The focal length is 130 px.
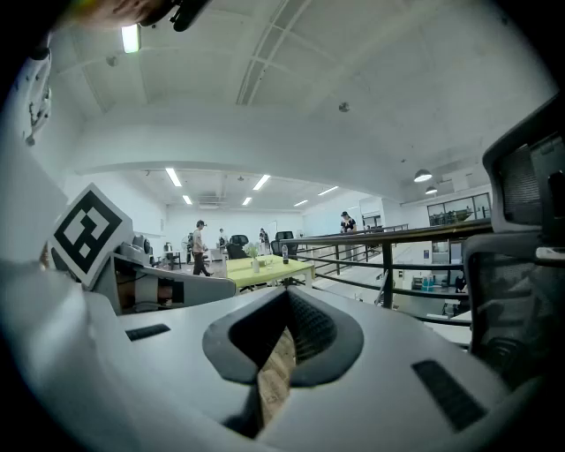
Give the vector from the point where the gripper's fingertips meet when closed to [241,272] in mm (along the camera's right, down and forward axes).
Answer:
(-439, 450, 1146)

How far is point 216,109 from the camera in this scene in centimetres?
175.6

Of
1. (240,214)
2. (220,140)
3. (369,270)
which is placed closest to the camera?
(220,140)

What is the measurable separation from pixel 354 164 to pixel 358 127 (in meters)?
0.973

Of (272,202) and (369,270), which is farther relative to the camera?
(272,202)

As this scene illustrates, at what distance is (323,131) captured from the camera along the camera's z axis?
268.4 centimetres

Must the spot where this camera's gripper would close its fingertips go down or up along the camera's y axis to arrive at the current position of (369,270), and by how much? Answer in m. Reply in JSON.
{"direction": "down", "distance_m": 1.198}

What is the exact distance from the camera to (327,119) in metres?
2.483

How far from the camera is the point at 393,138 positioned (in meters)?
2.690

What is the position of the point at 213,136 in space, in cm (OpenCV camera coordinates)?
(-115.6, -136.2, 175.5)

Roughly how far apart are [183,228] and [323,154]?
262.12 inches

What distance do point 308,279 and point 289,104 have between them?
10.052ft

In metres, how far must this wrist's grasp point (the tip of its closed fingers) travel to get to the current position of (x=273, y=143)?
2.614

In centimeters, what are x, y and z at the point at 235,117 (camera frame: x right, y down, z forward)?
(-89.0, -182.8, 191.0)

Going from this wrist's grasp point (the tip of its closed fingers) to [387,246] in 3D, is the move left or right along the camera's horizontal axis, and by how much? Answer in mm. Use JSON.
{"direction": "right", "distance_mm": 722}

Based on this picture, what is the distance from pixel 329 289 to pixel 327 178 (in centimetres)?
230.7

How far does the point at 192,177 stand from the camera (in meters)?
4.524

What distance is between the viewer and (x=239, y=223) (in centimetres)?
648.5

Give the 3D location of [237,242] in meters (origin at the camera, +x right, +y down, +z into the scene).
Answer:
(-0.866, 0.365, 2.311)

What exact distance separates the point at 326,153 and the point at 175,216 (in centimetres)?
695.4

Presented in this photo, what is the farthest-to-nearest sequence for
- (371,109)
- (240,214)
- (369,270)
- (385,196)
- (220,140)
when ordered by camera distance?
(240,214) → (385,196) → (369,270) → (371,109) → (220,140)

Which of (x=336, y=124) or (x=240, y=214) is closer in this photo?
(x=336, y=124)

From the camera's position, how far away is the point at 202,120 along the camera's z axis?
166.4cm

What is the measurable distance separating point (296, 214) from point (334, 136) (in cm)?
456.4

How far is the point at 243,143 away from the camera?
1.983 meters

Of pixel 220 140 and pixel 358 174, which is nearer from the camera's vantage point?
pixel 220 140

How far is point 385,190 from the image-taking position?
4.229 metres
